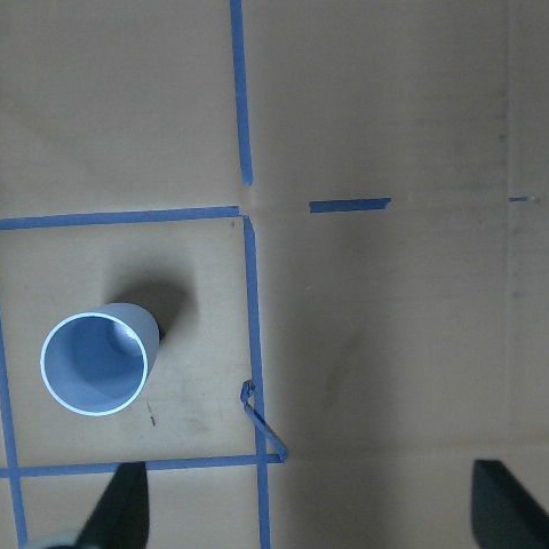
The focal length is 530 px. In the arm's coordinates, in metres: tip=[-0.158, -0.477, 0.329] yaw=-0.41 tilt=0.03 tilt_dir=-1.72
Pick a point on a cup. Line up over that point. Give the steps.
Cup: at (97, 357)
Going straight down, the gripper lands at: (282, 290)
Offset right in the picture ≈ -0.167 m
Offset up in the picture ≈ -0.055 m
Picture right, in the arm's axes = (cos(yaw), sin(yaw)) = (cos(-0.41), sin(-0.41)) = (0.917, -0.399)
Picture up, in the arm's axes = (-sin(yaw), cos(yaw)) = (0.399, 0.917)
Move = offset right × picture right + offset up × picture up = -0.167 × (0.917, -0.399) + (-0.055) × (0.399, 0.917) = (-0.175, 0.016) m
New position = tip + move = (-0.158, -0.477) + (-0.175, 0.016) = (-0.333, -0.461) m
Length of the move = √((-0.175)² + 0.016²) = 0.176 m
Lined up before moving (within 0.02 m)? 0.176 ≥ 0.02, so no
